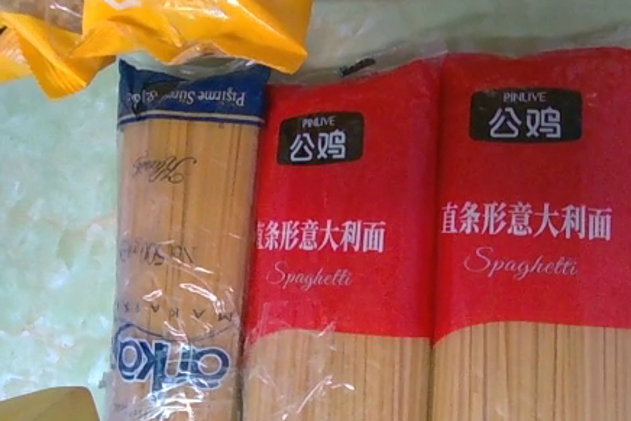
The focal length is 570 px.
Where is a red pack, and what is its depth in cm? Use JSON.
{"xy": [544, 135], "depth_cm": 20.4}
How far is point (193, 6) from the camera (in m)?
0.17
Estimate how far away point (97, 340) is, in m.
0.28
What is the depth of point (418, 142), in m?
0.21
